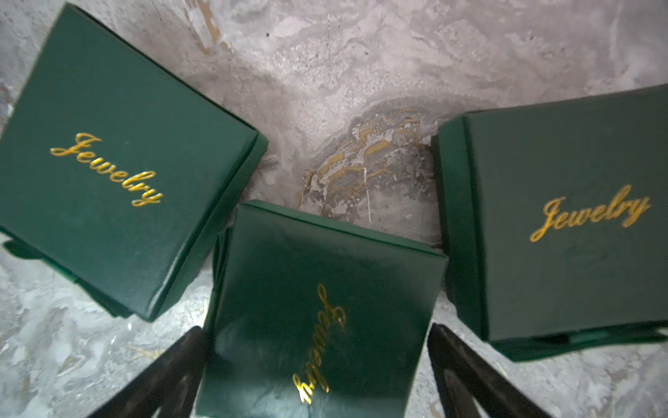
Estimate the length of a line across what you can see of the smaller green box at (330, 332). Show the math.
Real size ≈ 8.1 cm
Edges: (210, 302), (419, 355)
Size in pixels = sqrt((419 - 210)^2 + (355 - 302)^2) = 216 px
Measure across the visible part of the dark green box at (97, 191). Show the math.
Real size ≈ 8.7 cm
Edges: (53, 265), (170, 73)
Size in pixels = sqrt((170 - 53)^2 + (265 - 73)^2) = 225 px
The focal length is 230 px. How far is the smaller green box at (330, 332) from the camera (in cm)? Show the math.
Depth = focal length * real size / size in pixels = 230 * 8.1 / 216 = 8.6 cm
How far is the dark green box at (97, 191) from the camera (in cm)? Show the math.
Depth = focal length * real size / size in pixels = 230 * 8.7 / 225 = 8.9 cm
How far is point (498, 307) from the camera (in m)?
0.093
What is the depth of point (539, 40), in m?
0.122
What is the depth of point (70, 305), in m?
0.131
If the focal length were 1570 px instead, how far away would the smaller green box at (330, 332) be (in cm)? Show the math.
Depth = focal length * real size / size in pixels = 1570 * 8.1 / 216 = 58.9 cm
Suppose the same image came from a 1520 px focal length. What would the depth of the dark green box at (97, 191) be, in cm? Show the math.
Depth = focal length * real size / size in pixels = 1520 * 8.7 / 225 = 58.8 cm
